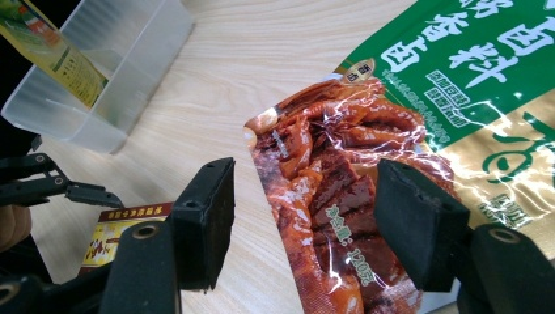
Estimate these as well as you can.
The segment joining the red packet at (334,196) and the green packet at (473,72) has a length of 10 centimeters.
The range from the camera to the red packet at (334,196) is 16 centimeters.
The nearer to the camera, of the bin at (123,72) and the green packet at (473,72), is the green packet.
The estimated depth of the spot at pixel (132,105) from the camera is 34 centimeters.
